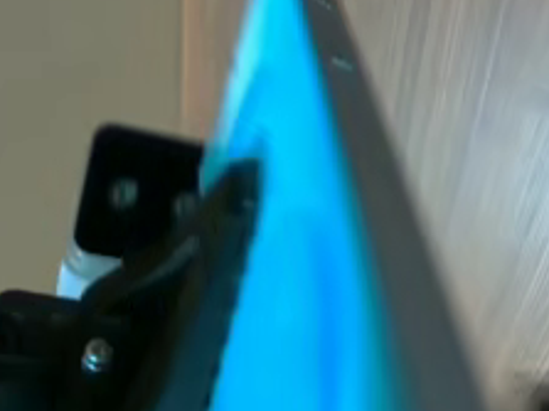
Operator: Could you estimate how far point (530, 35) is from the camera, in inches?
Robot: around 16.3 in
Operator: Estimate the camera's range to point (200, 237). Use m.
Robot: around 0.148 m
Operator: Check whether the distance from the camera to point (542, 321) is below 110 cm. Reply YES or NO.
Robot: YES
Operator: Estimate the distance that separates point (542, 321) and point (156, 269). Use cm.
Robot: around 38.6 cm
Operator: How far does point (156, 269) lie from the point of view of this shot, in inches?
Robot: around 6.7 in
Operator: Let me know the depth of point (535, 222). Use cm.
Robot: around 47.1 cm
